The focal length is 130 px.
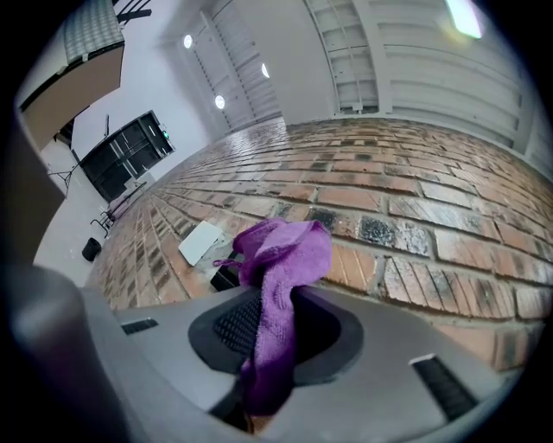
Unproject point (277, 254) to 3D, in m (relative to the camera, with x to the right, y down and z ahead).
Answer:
(0.000, 0.026, 0.095)

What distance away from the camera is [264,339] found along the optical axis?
7.5 centimetres

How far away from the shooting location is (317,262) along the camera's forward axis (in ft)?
0.331

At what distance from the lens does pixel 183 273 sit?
0.205m

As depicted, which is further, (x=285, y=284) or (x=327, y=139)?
(x=327, y=139)

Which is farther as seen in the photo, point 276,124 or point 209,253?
point 276,124

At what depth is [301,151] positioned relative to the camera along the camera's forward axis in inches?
16.79

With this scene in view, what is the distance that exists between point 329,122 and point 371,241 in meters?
0.872

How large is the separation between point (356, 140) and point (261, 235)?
48.5 cm

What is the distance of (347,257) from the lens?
141 millimetres

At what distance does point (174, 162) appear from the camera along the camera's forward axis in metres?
4.135

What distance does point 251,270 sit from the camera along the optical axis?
0.319 ft

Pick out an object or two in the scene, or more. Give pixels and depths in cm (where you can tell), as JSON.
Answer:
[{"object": "purple cloth", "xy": [286, 253], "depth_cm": 9.7}, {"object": "brick wall", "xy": [424, 215]}]

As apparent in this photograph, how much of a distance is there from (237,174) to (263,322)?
48.5 centimetres

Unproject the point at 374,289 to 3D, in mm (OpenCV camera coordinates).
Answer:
(100, 72, 106)

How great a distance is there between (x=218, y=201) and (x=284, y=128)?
0.908m

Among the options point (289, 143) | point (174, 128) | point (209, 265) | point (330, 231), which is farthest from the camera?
point (174, 128)

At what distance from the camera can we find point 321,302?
7.2 cm
